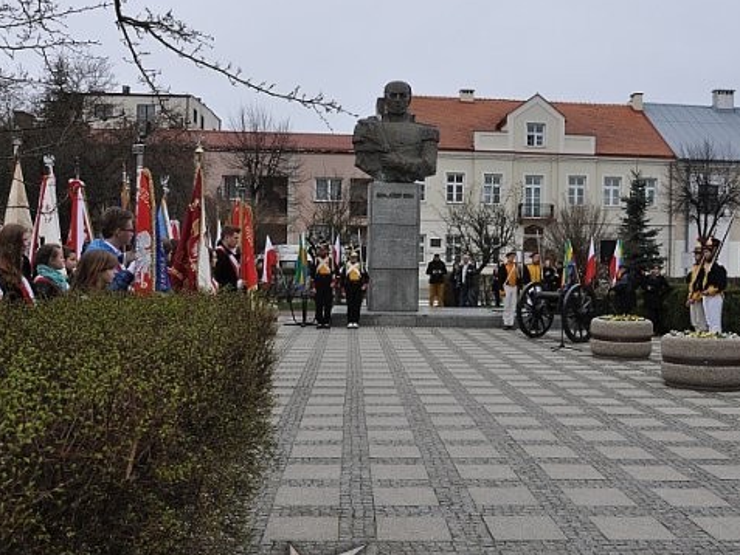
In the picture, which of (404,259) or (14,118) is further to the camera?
(404,259)

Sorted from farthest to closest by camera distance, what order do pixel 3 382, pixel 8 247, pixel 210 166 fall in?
pixel 210 166
pixel 8 247
pixel 3 382

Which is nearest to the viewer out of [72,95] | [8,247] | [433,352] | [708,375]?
[72,95]

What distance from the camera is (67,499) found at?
2277 mm

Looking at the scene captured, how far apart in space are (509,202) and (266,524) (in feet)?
166

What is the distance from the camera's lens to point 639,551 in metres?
4.63

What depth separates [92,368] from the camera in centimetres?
336

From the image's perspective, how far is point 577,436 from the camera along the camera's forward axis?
7697 mm

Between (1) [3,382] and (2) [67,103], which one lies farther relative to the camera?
(2) [67,103]

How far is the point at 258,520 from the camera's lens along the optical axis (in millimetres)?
5099

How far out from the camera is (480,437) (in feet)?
24.8

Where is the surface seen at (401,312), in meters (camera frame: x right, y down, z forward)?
(0.71, 0.79, 20.55)

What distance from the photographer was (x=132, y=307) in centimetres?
615

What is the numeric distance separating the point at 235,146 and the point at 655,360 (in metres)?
40.2

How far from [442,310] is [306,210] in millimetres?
34120

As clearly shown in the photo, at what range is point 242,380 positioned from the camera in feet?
15.4

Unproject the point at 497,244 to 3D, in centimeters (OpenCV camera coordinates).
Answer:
(629, -165, 4458)

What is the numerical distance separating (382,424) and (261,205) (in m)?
45.1

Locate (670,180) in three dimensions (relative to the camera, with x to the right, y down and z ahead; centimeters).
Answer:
(1824, -588, 5443)

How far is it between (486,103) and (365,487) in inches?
2147

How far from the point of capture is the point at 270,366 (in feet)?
21.4

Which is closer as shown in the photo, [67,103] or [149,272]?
[67,103]

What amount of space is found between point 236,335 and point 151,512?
2372 mm
